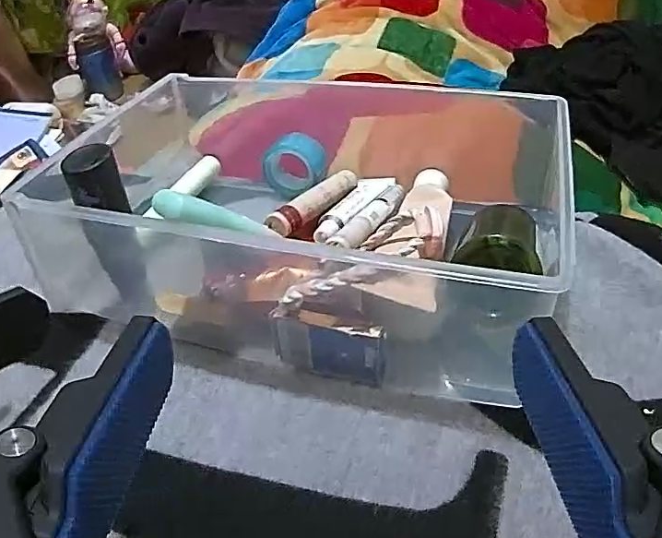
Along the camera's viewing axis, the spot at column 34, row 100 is 175.0 cm out.
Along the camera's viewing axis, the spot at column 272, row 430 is 22.5 cm out.
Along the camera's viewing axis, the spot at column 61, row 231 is 24.3 cm out.
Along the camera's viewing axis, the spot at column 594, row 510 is 6.9 cm out.
